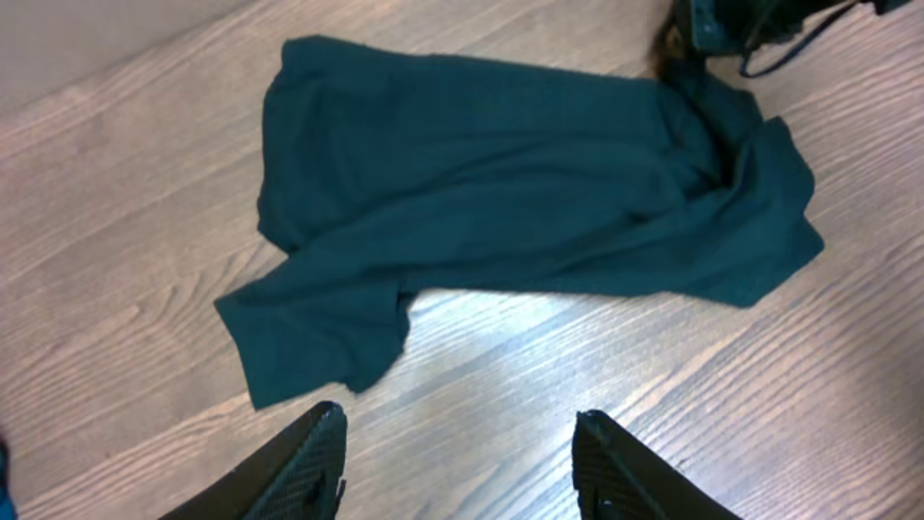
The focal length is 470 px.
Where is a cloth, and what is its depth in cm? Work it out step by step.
Location: (469, 174)
Edge pixels: (261, 230), (763, 119)
Apparent size = sqrt((763 - 261)**2 + (230 - 119)**2) = 514 px
Physical size ~ 49.2 cm
Distance = focal length * physical size / apparent size = 470 * 49.2 / 514 = 45.0 cm
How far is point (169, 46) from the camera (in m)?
0.50
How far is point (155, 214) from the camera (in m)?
0.46
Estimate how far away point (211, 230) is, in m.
0.46
